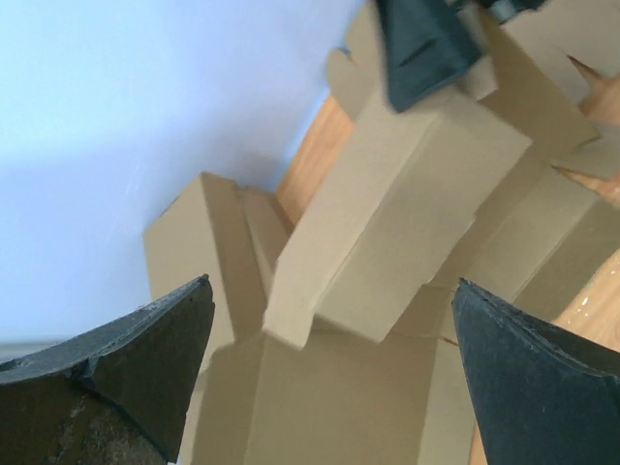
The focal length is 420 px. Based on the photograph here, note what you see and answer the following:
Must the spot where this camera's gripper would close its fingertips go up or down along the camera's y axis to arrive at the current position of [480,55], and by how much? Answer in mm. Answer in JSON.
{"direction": "up", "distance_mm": 106}

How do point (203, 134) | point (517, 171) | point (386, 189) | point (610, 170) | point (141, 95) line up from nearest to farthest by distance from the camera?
point (386, 189) < point (610, 170) < point (517, 171) < point (141, 95) < point (203, 134)

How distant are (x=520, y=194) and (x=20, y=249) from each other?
0.672m

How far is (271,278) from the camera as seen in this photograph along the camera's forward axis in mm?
558

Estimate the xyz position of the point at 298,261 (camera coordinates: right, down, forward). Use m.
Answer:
(-0.008, 0.022, 0.326)

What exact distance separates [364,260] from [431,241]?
0.154 feet

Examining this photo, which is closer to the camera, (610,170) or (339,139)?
(610,170)

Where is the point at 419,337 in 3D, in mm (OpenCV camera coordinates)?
(139, 132, 518)

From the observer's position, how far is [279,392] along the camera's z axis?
36.5 centimetres

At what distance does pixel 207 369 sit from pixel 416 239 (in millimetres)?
179

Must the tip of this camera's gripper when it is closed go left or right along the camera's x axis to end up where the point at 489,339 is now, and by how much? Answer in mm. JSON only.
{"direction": "right", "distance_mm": 41}

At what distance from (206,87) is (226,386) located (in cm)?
44.1

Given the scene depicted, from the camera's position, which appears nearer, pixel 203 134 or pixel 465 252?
pixel 465 252

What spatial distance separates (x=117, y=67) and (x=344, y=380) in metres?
0.465

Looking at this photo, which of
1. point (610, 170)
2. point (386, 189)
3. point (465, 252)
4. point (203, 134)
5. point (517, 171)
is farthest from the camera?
point (203, 134)

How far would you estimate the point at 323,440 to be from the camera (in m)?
0.400

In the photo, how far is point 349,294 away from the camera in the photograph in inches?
11.63

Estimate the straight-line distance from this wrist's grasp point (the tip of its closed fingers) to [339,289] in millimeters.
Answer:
147

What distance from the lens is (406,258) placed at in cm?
28.4

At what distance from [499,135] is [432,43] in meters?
0.076

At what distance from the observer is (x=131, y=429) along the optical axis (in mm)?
91

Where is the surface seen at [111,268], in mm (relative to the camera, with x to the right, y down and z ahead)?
(-330, 61, 719)

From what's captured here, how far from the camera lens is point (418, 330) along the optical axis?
518 mm

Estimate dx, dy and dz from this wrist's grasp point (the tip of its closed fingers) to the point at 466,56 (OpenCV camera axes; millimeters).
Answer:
(68, -105, 50)

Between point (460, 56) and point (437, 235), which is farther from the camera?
point (437, 235)

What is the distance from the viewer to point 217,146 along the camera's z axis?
0.679 meters

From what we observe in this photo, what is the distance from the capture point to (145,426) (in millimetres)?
98
